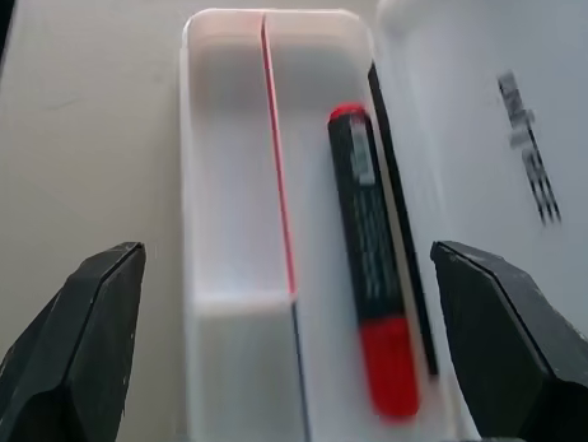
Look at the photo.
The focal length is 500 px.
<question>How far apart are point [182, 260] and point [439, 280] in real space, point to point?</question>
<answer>~10.7 cm</answer>
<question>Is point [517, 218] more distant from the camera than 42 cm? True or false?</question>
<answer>false</answer>
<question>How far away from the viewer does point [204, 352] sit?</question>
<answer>~18.0 cm</answer>
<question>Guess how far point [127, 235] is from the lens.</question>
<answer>~19.6 cm</answer>
